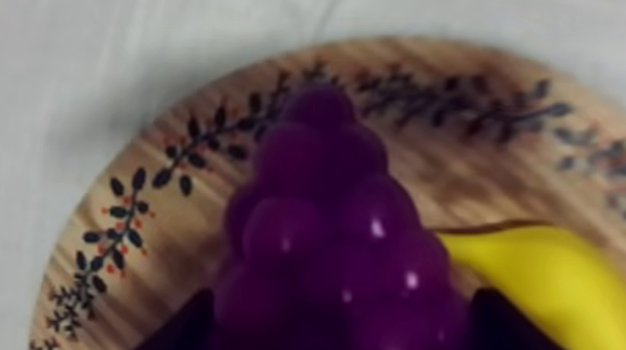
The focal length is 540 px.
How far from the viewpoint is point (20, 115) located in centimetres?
21.1

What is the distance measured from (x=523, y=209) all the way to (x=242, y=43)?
120 millimetres

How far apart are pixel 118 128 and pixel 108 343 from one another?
0.084 metres

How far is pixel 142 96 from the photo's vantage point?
0.204 m

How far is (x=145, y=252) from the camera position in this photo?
0.193 meters

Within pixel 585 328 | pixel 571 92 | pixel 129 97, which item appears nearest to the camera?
pixel 585 328

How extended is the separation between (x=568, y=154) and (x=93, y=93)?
0.604ft

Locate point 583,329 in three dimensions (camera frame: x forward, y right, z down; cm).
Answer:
(15.0, 8.5, 4.9)

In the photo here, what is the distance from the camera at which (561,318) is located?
0.504 feet

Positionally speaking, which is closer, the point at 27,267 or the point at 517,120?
the point at 517,120

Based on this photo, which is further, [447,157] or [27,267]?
[27,267]

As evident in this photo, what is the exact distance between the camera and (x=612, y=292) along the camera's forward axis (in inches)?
5.92

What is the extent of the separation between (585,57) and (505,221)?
72 mm

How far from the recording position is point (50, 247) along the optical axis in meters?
0.206

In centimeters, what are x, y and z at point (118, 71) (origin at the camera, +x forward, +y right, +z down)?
(20.6, -7.9, -4.2)

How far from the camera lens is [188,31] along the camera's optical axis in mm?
203

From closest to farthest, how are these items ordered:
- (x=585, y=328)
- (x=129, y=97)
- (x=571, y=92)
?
(x=585, y=328) → (x=571, y=92) → (x=129, y=97)

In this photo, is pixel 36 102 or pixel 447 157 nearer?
pixel 447 157

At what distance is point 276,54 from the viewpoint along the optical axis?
0.650 feet

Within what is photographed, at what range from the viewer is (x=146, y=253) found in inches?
7.60

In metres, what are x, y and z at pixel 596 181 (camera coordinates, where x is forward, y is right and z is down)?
(0.173, 0.100, 0.002)

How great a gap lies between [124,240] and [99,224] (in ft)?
0.041

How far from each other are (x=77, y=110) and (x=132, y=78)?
2.8 centimetres
